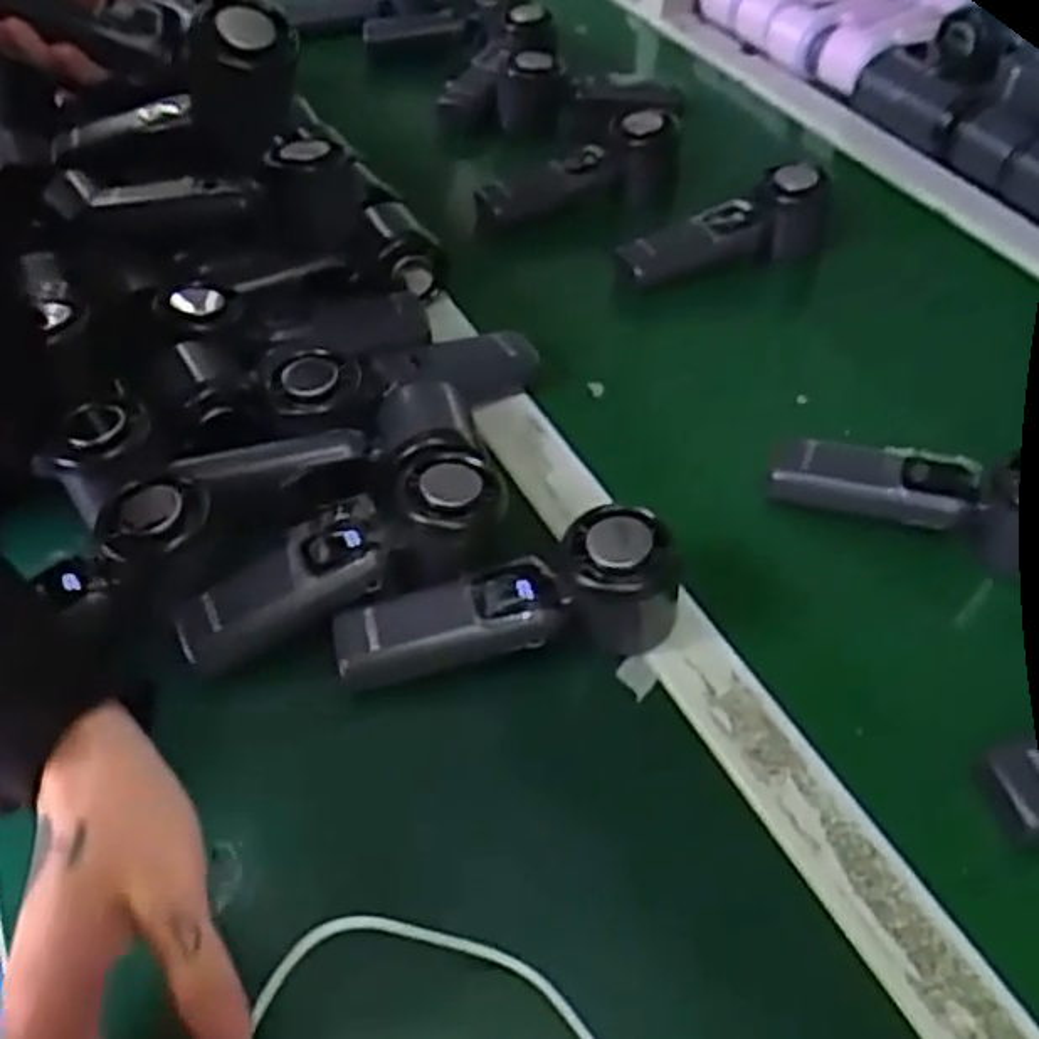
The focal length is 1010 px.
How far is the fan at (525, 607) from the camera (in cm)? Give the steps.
Edges: (333, 618), (678, 576)
Real size ≈ 16.4 cm
Size in pixels = √((678 - 333)² + (618 - 576)²) = 348 px
Distance = focal length × real size / size in pixels = 1010 × 16.4 / 348 = 47.6 cm
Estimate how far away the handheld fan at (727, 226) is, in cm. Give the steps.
Edges: (619, 247), (829, 206)
Real size ≈ 15.5 cm
Size in pixels = √((829 - 619)² + (247 - 206)²) = 214 px
Distance = focal length × real size / size in pixels = 1010 × 15.5 / 214 = 73.2 cm
